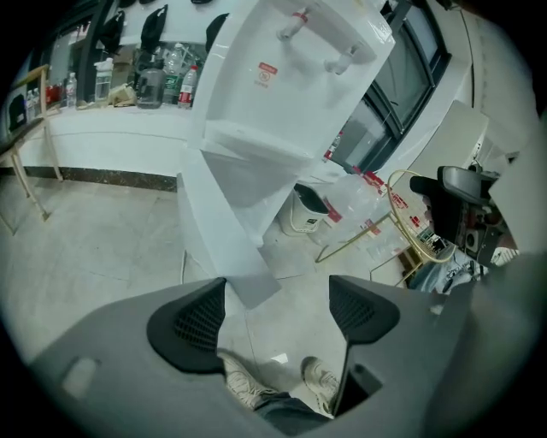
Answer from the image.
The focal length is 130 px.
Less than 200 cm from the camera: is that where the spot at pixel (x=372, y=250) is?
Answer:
yes
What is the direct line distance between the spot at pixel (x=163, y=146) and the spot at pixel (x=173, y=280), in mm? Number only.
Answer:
539
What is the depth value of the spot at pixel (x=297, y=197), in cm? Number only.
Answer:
63.8
